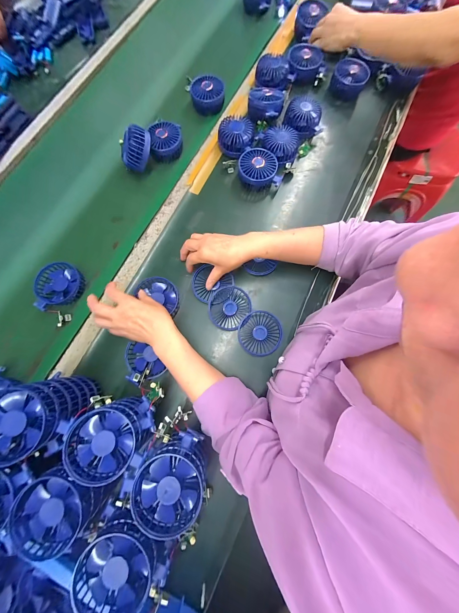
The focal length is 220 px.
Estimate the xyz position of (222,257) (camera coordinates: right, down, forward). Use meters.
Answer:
(-0.013, -0.091, 0.396)

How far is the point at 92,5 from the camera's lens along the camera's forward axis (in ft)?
2.060

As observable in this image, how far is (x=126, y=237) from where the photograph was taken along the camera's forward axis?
661mm

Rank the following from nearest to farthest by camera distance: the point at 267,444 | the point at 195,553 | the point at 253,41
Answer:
the point at 267,444 → the point at 195,553 → the point at 253,41

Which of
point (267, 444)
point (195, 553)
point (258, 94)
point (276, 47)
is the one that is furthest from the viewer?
point (276, 47)

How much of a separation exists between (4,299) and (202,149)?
22.10 inches

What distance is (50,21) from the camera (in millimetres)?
602

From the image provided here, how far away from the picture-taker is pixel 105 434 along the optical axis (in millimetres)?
297

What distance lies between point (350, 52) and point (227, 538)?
109.9 cm

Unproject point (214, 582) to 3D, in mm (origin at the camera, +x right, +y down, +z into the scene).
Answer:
(-25, 467, 365)

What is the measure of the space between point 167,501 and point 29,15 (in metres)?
1.205

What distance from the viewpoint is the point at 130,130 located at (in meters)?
0.457

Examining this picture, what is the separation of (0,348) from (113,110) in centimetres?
65.2

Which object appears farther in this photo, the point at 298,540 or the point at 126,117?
the point at 126,117

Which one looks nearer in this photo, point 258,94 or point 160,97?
point 258,94

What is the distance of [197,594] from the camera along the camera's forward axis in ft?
1.143

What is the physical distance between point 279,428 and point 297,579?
0.373ft

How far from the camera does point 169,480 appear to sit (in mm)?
286

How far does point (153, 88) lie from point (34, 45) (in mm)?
316

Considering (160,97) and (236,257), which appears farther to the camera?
(160,97)

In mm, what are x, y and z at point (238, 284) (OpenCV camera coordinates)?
(20, -47, 465)

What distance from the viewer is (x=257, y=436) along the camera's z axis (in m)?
0.277

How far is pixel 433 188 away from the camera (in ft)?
2.702
